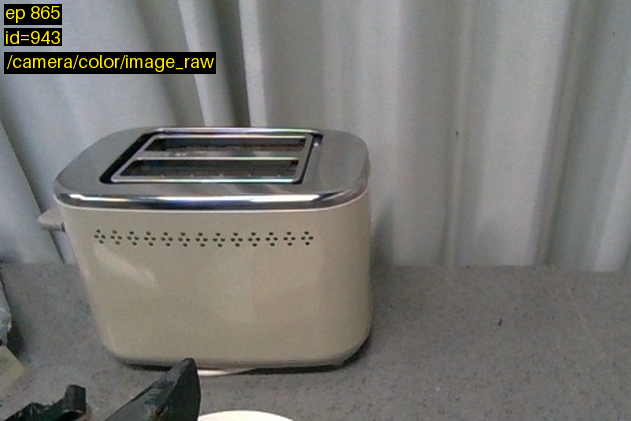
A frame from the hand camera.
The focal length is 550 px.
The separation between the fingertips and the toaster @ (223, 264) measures 0.35 meters.
